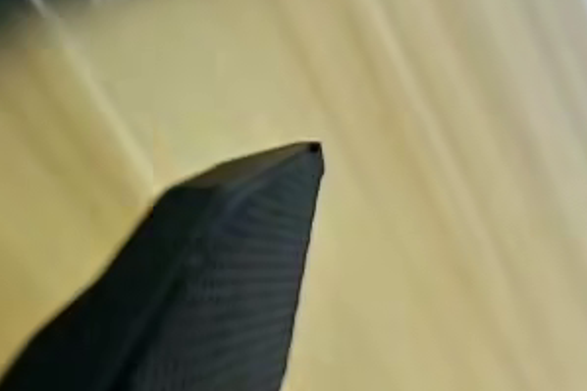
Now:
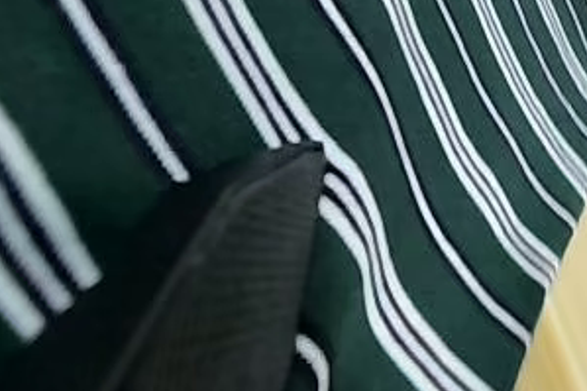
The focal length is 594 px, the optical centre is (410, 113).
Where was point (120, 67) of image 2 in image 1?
out of view
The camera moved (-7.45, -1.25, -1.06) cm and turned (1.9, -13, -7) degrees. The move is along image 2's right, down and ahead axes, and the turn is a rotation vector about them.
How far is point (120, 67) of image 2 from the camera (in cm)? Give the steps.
In image 1: out of view, so can't triangulate
Depth ≈ 8.5 cm
